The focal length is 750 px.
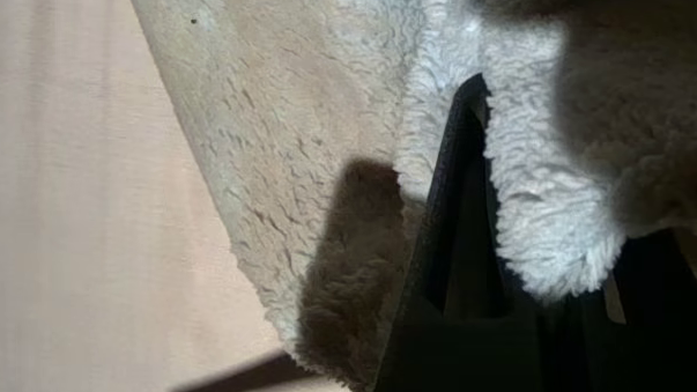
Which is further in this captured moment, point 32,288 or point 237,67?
point 32,288

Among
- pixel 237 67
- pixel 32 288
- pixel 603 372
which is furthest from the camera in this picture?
pixel 32 288

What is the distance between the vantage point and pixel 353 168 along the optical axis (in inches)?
6.08

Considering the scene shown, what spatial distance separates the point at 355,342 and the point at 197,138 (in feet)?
0.183

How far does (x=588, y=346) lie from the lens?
3.13 inches

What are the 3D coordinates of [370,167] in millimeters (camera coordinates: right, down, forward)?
(5, -6, 153)

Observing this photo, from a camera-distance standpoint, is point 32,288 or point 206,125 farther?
point 32,288

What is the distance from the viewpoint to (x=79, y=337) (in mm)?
225

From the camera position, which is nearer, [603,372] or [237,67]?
[603,372]

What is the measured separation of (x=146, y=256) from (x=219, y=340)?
0.095ft

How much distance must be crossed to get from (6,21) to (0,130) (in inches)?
1.17

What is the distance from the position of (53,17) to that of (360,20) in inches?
3.53

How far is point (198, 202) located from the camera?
0.197 metres

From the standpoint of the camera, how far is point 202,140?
16.8 cm

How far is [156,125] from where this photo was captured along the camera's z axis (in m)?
0.194

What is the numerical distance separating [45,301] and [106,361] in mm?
24

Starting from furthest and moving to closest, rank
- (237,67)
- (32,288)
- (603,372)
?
1. (32,288)
2. (237,67)
3. (603,372)

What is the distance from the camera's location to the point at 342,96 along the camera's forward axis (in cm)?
15.2

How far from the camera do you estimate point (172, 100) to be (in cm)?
17.2

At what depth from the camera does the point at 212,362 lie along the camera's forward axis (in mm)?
211

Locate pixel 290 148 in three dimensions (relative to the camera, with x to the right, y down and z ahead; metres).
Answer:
(-0.011, -0.010, 0.159)

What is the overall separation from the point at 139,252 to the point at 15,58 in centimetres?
5.9

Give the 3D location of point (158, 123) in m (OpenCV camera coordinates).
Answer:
(-0.046, -0.018, 0.193)
